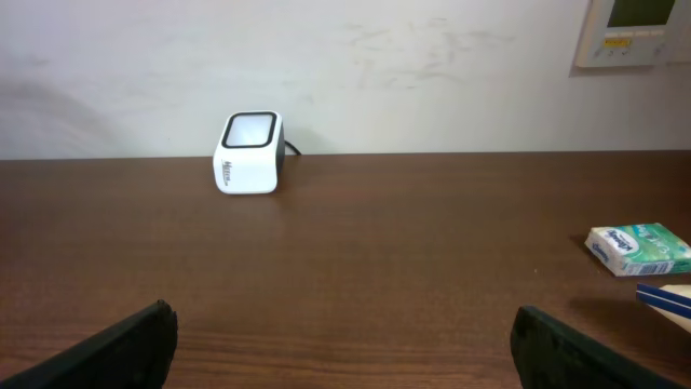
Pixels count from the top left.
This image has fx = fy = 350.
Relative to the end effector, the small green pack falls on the right.
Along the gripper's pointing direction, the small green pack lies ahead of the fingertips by 212 millimeters.
